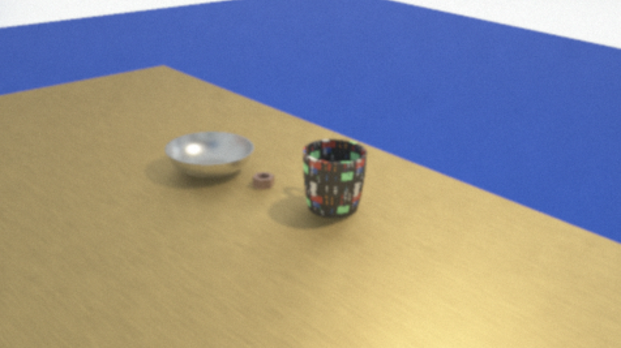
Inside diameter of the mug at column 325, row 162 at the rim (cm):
9.2 cm
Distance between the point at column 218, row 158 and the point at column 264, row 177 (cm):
12.4 cm
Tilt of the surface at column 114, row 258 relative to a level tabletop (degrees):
0°
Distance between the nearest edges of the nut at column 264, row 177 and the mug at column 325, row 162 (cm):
5.5 cm
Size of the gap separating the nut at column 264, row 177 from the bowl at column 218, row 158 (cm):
2.6 cm
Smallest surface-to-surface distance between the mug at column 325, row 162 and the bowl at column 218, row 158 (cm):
9.8 cm
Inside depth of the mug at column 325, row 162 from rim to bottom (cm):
9.4 cm
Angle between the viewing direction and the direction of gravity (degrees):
66°
